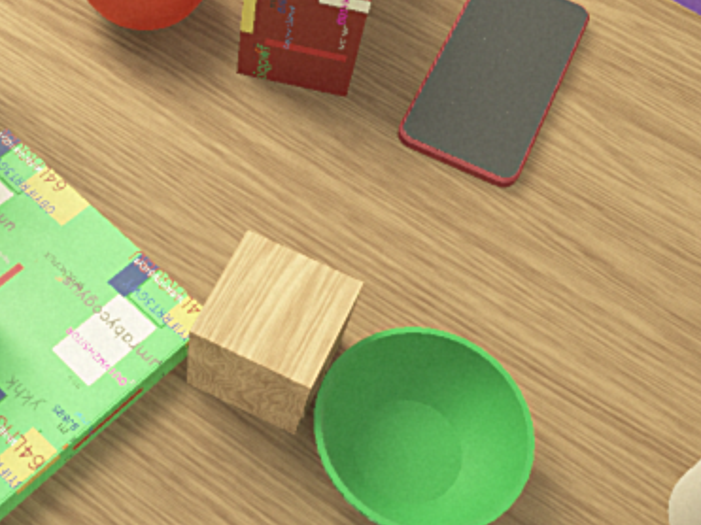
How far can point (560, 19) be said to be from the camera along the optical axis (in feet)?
2.02

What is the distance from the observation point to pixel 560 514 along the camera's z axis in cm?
46.1

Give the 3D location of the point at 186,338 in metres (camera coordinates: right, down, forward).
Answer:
(-0.079, 0.037, 0.453)

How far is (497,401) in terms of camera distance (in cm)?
45.8

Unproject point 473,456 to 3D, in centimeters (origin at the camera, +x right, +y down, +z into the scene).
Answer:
(5.9, 9.4, 46.0)

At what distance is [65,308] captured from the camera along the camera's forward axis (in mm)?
450

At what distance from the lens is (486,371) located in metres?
0.46

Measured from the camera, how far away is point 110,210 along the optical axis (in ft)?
1.65

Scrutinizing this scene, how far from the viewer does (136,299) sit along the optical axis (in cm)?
45.9

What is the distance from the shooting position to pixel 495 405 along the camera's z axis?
0.46 metres

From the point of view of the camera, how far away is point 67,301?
0.45m
